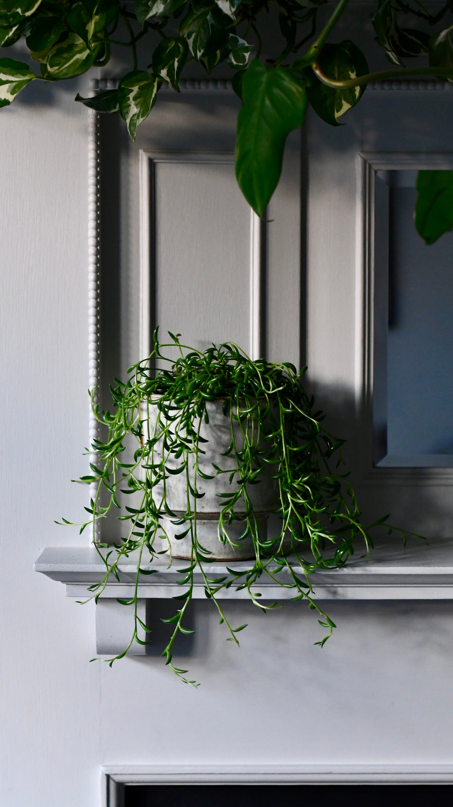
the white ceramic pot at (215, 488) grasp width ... 117 mm
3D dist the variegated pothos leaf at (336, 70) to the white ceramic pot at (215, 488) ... 425 mm
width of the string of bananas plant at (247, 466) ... 324 mm
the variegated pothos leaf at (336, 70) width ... 62 mm
